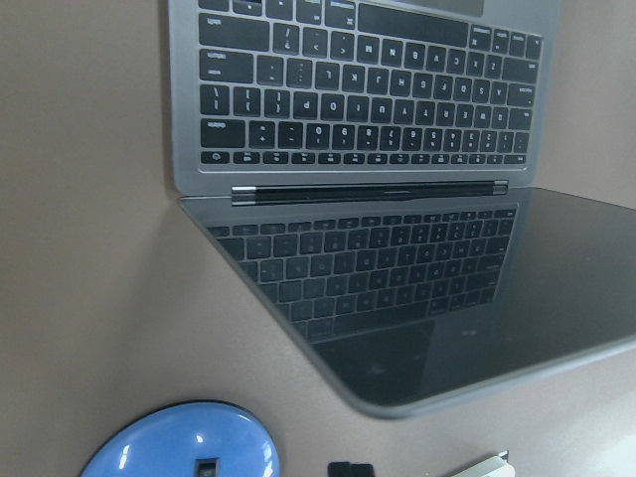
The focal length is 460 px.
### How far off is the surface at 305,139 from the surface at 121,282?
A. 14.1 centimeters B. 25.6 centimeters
A

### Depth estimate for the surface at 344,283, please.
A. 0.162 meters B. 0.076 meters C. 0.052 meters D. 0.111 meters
A

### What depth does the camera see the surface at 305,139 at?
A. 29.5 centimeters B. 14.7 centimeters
A

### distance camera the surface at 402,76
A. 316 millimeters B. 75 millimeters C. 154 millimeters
A

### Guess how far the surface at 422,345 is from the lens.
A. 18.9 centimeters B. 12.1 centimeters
B

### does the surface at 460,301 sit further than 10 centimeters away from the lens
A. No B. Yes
B

